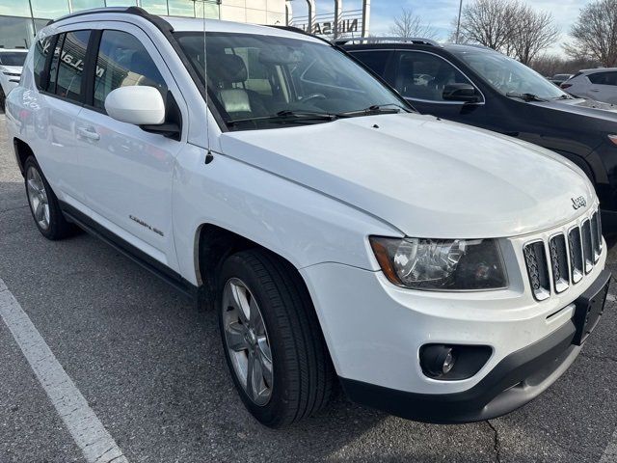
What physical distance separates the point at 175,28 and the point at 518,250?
2169 mm

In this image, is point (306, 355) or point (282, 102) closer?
point (306, 355)

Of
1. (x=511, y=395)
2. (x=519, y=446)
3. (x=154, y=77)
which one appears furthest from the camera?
(x=154, y=77)

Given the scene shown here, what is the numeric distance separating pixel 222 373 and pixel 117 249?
46.9 inches

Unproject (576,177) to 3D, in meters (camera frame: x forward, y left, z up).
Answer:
(2.33, -1.26, 0.25)

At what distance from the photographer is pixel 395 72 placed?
5652 mm

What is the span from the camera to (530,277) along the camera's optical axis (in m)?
1.76

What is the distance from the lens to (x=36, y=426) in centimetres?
226

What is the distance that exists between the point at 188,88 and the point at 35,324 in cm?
186

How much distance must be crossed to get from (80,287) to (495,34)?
53.4 meters

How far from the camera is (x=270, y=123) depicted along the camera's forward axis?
2.47 m

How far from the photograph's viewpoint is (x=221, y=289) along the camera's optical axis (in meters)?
2.39

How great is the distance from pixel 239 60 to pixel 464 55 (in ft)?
11.3

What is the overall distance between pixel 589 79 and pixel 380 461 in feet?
49.8

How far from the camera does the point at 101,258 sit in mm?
4152

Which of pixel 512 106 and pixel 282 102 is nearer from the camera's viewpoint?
pixel 282 102

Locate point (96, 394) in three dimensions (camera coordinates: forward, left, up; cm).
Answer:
(248, 106, -82)

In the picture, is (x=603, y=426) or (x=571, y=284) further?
(x=603, y=426)

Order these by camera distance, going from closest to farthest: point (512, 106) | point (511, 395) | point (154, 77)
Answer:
point (511, 395) → point (154, 77) → point (512, 106)

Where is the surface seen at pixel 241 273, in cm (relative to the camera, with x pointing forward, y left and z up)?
(212, 29, -18)

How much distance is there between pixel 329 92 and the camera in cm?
299

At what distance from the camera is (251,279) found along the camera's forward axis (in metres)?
2.06

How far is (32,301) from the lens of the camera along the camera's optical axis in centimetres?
344
